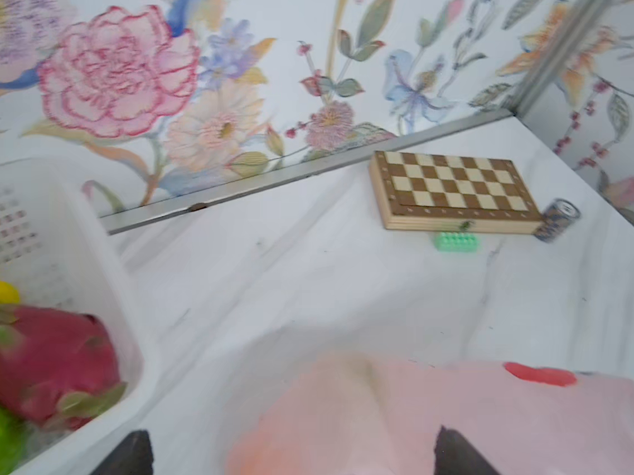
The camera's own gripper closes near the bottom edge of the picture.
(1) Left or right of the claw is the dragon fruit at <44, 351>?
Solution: Left
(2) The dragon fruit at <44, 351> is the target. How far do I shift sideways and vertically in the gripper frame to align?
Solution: Left 0.189 metres, down 0.110 metres
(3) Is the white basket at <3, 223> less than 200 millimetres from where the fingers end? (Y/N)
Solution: N
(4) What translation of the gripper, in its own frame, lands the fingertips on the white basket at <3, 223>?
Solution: Left 0.292 metres, down 0.067 metres, forward 0.282 metres
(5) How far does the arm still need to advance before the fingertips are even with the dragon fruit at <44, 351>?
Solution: 0.157 metres
